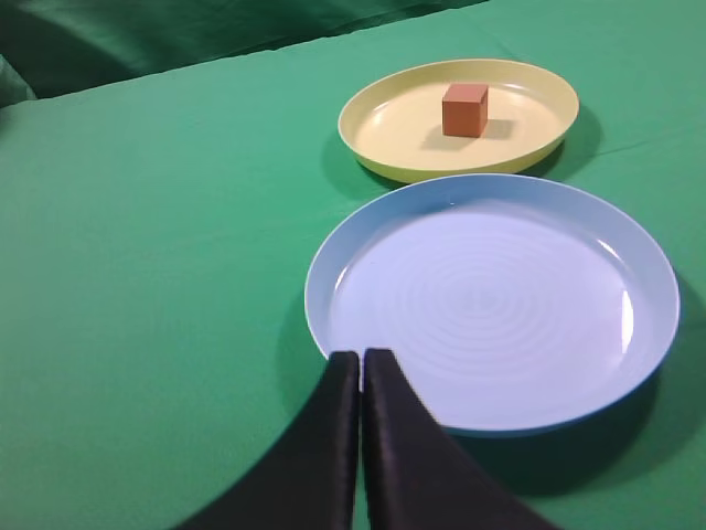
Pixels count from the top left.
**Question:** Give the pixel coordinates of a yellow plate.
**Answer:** (387, 155)

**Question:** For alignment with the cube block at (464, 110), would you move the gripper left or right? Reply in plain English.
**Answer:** Right, that's it.

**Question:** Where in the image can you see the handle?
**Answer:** This image doesn't seem to have a handle in it.

